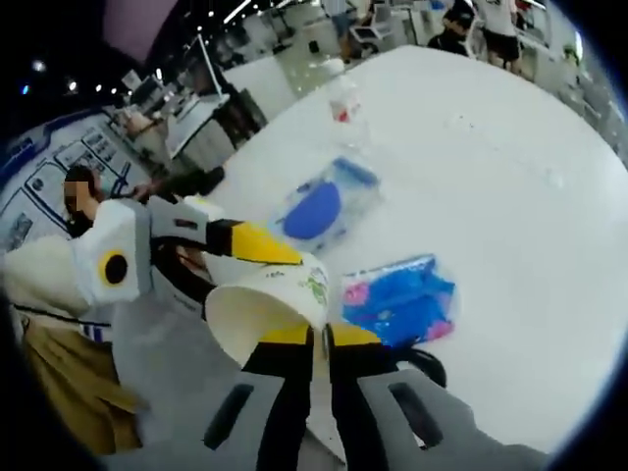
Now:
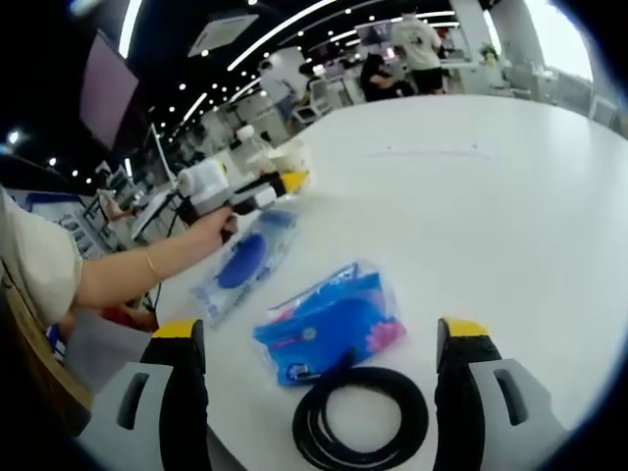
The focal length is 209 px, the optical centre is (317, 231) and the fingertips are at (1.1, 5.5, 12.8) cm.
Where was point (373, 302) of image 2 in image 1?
[439, 302]
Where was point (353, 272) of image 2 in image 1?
[428, 264]
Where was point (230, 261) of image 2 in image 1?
[298, 206]
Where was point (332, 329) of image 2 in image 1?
[405, 316]
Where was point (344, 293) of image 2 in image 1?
[421, 288]
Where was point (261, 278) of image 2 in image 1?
[337, 238]
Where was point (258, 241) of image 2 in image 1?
[333, 193]
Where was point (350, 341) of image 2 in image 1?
[416, 330]
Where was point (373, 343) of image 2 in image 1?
[430, 334]
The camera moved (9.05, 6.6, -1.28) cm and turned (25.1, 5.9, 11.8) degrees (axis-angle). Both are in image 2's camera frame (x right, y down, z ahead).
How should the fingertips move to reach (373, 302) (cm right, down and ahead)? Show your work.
Match in image 1: (439, 302)
Lens distortion: too large to triangulate
Estimated depth ≈ 17.1 cm
Right of the camera ≈ 4.8 cm
Down from the camera ≈ 6.3 cm
From the fingertips = (right, down, depth) - fingertips = (4.8, 6.3, 17.1) - (1.1, 5.5, 12.8) = (3.7, 0.8, 4.3) cm
Between the fingers? no
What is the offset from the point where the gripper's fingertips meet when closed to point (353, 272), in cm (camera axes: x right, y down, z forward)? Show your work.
Match in image 1: (428, 264)
Lens distortion: too large to triangulate
Estimated depth ≈ 21.6 cm
Right of the camera = (x - centre x) · depth / focal length = (353 - 317) · 21.6 / 209 = 3.7 cm
Down from the camera = (y - centre y) · depth / focal length = (272 - 231) · 21.6 / 209 = 4.2 cm
From the fingertips = (right, down, depth) - fingertips = (3.7, 4.2, 21.6) - (1.1, 5.5, 12.8) = (2.6, -1.3, 8.8) cm
Between the fingers? no
